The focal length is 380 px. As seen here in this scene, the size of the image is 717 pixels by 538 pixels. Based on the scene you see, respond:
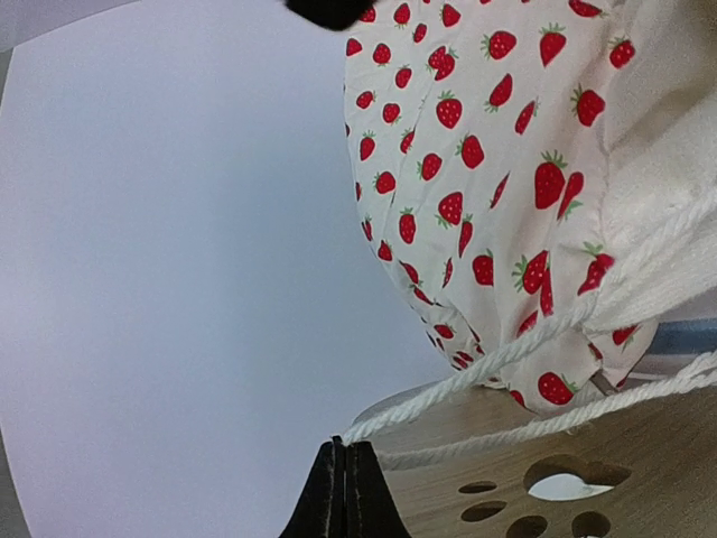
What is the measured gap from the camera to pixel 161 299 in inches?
21.23

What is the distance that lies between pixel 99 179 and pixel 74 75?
27.7cm

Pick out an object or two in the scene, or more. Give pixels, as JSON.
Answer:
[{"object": "white cord", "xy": [471, 374]}, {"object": "headboard", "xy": [528, 448]}]

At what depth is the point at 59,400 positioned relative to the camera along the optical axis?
1.618ft

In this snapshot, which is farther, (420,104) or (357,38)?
(357,38)

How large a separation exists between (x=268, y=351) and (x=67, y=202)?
447 millimetres

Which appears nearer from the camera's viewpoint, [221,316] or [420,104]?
[420,104]

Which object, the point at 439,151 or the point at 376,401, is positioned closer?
the point at 439,151

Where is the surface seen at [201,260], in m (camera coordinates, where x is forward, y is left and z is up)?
(0.554, 0.224, 0.002)

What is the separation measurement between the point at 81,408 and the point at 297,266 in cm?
44.4

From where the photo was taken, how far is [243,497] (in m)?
0.502

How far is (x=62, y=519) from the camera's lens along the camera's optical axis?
451 mm

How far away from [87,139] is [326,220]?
1.558ft

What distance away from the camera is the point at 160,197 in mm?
563

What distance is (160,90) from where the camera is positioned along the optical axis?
0.593 metres

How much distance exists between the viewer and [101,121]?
573mm

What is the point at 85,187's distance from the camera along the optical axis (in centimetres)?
55.3

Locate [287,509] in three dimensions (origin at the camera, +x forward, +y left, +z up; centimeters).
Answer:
(50.5, 9.4, -38.5)
